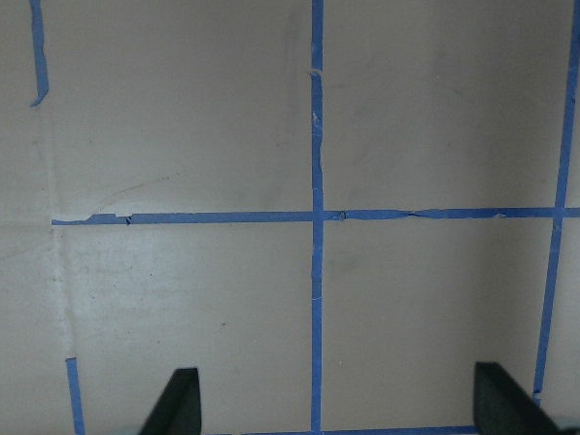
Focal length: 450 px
<question>What depth would a depth sensor at the camera report for the spot at pixel (463, 65)?</question>
<answer>Looking through the camera, the spot at pixel (463, 65) is about 16.0 inches away.</answer>
<question>How much distance separates the camera from the spot at pixel (327, 164)?</question>
<answer>From where the picture was taken, the spot at pixel (327, 164) is about 16.6 inches away.</answer>
<question>distance camera the spot at pixel (528, 58)</question>
<answer>The spot at pixel (528, 58) has a depth from the camera of 16.0 inches.</answer>
<question>What's the z-distance of the spot at pixel (17, 430) from the camera?</question>
<answer>The depth of the spot at pixel (17, 430) is 18.6 inches.</answer>
<question>Where along the depth axis is the spot at pixel (240, 328), counting from the camera?</question>
<answer>In this image, the depth of the spot at pixel (240, 328) is roughly 17.9 inches.</answer>
<question>depth of the spot at pixel (521, 75)</question>
<answer>From the look of it, the spot at pixel (521, 75) is 16.1 inches from the camera.</answer>
<question>What's the 3D distance the spot at pixel (528, 58) to the spot at pixel (327, 164)?</question>
<answer>The real-world distance between the spot at pixel (528, 58) and the spot at pixel (327, 164) is approximately 8.1 inches.</answer>
